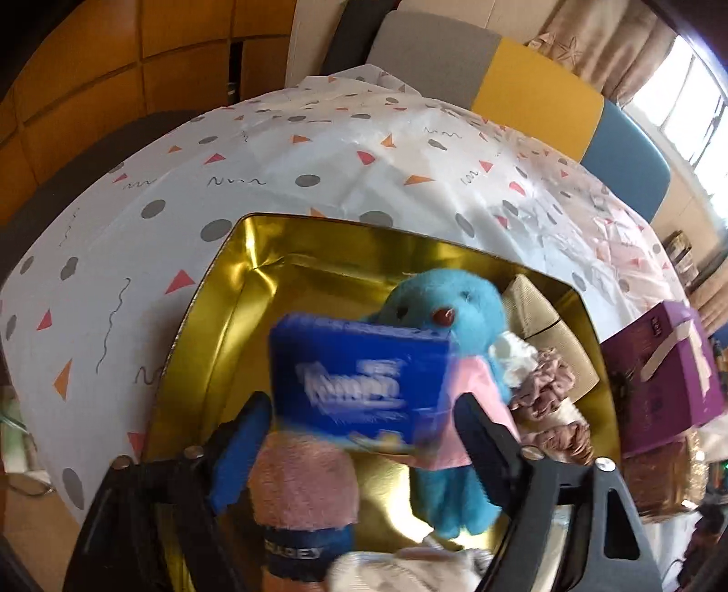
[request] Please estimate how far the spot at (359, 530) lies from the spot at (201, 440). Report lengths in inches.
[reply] 4.0
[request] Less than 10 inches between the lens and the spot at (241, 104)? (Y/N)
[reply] N
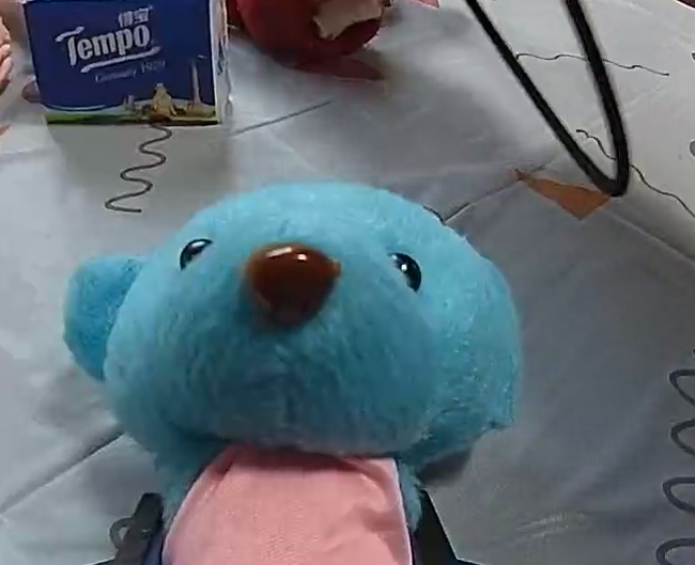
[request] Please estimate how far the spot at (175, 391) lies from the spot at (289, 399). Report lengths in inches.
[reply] 0.7
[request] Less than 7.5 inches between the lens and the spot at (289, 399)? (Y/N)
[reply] Y
